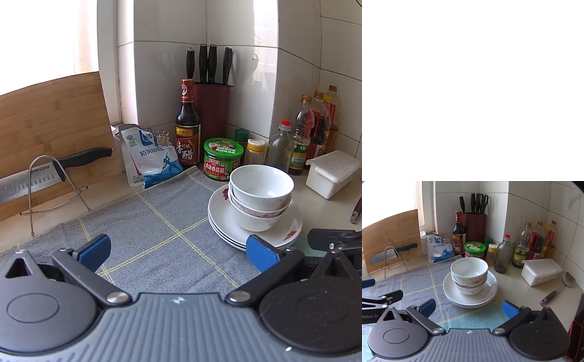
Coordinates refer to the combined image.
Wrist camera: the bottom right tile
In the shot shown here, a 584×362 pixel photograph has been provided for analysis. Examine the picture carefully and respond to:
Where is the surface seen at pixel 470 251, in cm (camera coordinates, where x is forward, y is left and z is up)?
(46.8, -0.6, 11.4)

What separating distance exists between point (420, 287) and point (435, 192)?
0.496 m

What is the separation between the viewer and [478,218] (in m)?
0.478

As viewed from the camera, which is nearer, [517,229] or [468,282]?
[468,282]

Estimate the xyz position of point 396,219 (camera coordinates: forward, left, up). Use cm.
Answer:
(37.1, 37.5, 29.2)

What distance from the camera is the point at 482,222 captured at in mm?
498

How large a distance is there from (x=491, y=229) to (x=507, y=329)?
53.9 centimetres

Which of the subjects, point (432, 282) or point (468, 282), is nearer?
point (468, 282)

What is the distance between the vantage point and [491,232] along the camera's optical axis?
51.4 cm

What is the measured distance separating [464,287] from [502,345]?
0.251 metres

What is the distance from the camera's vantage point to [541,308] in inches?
12.20

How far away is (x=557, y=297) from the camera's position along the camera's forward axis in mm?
345

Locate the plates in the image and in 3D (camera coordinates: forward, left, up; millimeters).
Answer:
[489,292], at (331, -67, -52)

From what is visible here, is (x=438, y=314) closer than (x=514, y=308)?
No

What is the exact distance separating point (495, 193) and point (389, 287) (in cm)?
66.9

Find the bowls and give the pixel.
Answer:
(469, 275)

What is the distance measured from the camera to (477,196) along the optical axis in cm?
44.3

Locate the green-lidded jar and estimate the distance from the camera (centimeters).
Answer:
(475, 249), 47.8 centimeters

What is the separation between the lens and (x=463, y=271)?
1.118 feet

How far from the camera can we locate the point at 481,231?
53.6 centimetres
